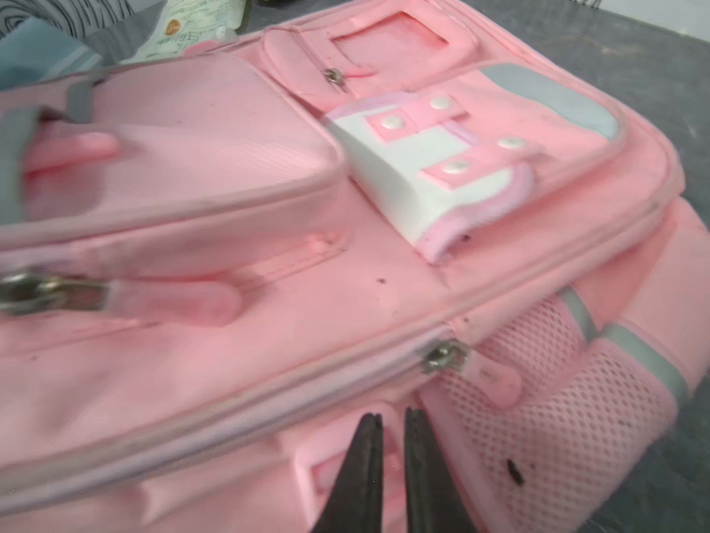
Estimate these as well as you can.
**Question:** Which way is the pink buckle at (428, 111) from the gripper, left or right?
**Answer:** right

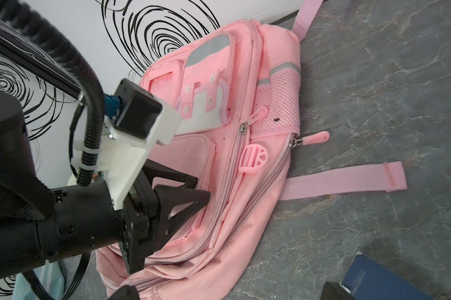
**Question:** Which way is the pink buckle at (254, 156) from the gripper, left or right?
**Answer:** right

